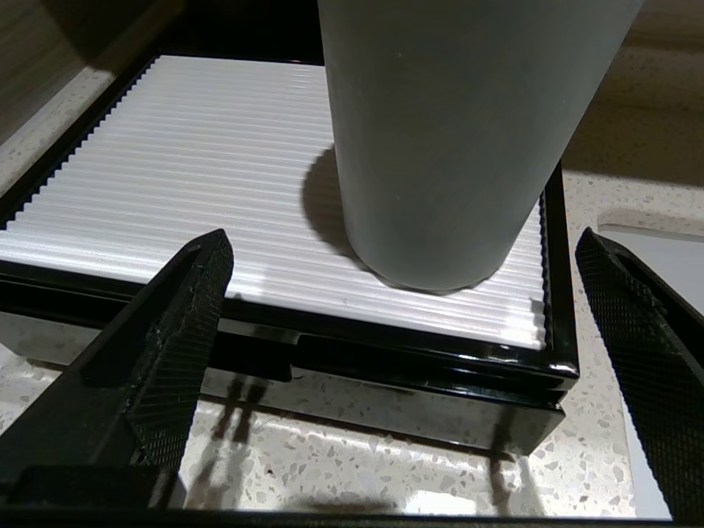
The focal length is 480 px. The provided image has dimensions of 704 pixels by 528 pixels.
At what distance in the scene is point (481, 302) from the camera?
0.15 metres

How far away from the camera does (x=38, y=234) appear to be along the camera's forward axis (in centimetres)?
17.5

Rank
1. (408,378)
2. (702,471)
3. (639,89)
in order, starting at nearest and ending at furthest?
(702,471), (408,378), (639,89)

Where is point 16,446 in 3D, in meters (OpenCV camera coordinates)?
(-0.044, 0.024, 0.063)

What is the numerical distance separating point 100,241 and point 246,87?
10.6cm

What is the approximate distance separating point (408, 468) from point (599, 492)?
0.241ft

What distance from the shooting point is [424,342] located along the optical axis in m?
0.14

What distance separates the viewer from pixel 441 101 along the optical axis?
0.10m

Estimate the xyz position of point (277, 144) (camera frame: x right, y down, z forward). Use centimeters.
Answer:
(-3.1, -5.1, 20.4)

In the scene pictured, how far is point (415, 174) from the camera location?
0.382 feet

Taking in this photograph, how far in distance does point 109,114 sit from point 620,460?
0.27 m

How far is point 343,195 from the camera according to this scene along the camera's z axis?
14.9cm

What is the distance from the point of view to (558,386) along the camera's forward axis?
0.454ft

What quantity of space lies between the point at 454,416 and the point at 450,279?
4.6cm

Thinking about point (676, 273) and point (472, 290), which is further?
point (676, 273)

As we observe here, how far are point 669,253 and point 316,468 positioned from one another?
245 millimetres

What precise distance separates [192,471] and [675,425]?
0.17 m

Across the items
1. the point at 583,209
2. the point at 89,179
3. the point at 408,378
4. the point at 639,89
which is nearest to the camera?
the point at 408,378

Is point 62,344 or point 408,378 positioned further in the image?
point 62,344

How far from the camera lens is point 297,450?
0.19 m

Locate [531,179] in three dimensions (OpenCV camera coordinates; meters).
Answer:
(0.046, -0.022, 0.120)

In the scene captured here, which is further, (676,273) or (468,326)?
(676,273)

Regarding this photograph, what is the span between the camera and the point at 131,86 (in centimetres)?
23.8
